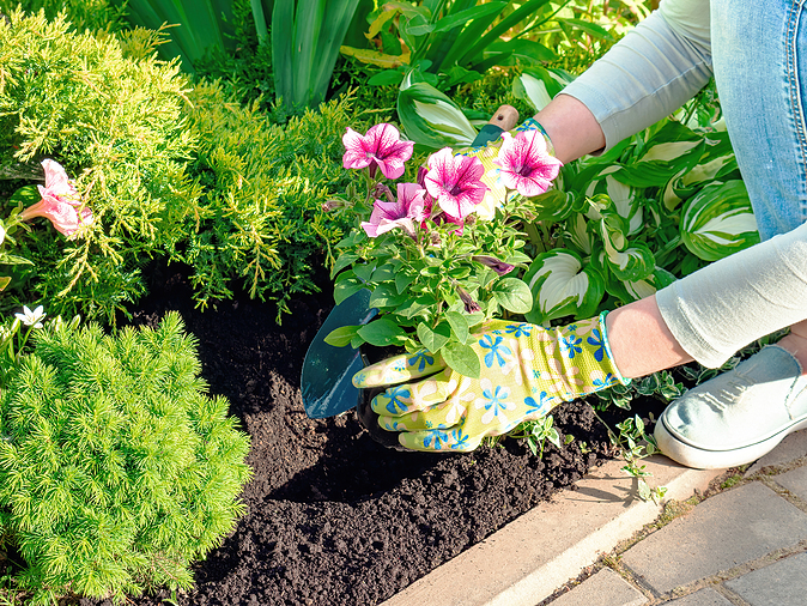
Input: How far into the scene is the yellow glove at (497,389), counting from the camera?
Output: The camera is 739 mm from the yellow glove at (497,389).
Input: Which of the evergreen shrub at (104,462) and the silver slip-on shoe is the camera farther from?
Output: The silver slip-on shoe, I'd say.
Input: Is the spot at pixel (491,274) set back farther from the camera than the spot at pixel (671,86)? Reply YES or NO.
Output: NO.
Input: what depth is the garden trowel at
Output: 810 mm or so.
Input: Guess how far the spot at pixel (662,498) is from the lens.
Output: It's roughly 801 mm from the lens.
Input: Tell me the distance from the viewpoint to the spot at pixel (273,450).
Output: It's roughly 823 mm from the lens.
